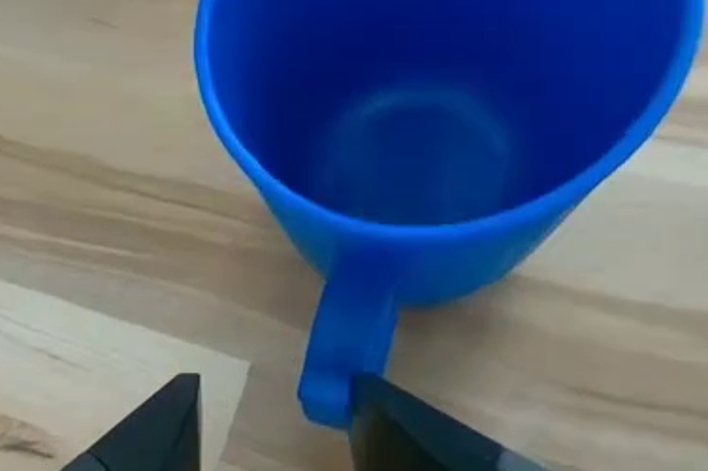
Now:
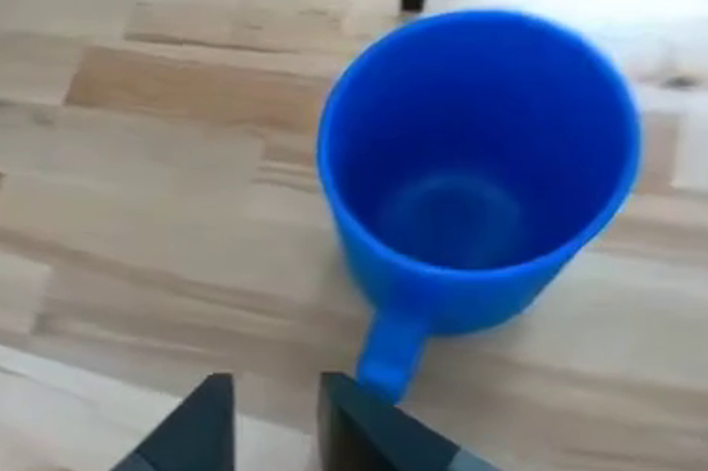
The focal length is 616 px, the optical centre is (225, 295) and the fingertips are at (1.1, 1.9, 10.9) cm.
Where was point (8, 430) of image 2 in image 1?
out of view
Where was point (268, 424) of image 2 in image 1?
[201, 348]
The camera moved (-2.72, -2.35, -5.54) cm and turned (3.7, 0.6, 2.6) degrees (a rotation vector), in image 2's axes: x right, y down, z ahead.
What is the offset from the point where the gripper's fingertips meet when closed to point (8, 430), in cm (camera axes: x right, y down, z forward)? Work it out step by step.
Same point in image 1: out of view, so can't triangulate
Depth by eye ~ 28.5 cm
Right of the camera = (x - centre x) * depth / focal length = (8 - 225) * 28.5 / 616 = -10.0 cm
Down from the camera = (y - centre y) * depth / focal length = (430 - 295) * 28.5 / 616 = 6.2 cm
Offset = (right, down, depth) - fingertips = (-10.0, 6.2, 28.5) - (1.1, 1.9, 10.9) = (-11.1, 4.3, 17.6) cm
Would closing now pinch that exact spot? no
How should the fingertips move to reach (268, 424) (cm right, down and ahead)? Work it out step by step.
Same point in image 1: (201, 348)
Lens distortion: small
Without the rotation = (201, 348) rotated by (-3.7, -0.6, -2.6) degrees = (198, 390)
Shift in x = 198 - 268 = -70 px
Pixels from centre = 198 - 225 = -27 px
Depth = (focal length * move right - pixels from centre * move ahead) / shift = (616 * (-2.72) - (-27) * (-5.54)) / (-70) = (-1675.52 - 149.58) / (-70) = -1825.1 / (-70) = 26.1 cm
Right of the camera = (x - centre x) * depth / focal length = (268 - 225) * 26.1 / 616 = 1.8 cm
Down from the camera = (y - centre y) * depth / focal length = (424 - 295) * 26.1 / 616 = 5.5 cm
Offset = (right, down, depth) - fingertips = (1.8, 5.5, 26.1) - (1.1, 1.9, 10.9) = (0.7, 3.6, 15.2) cm
Would closing now pinch that exact spot? no
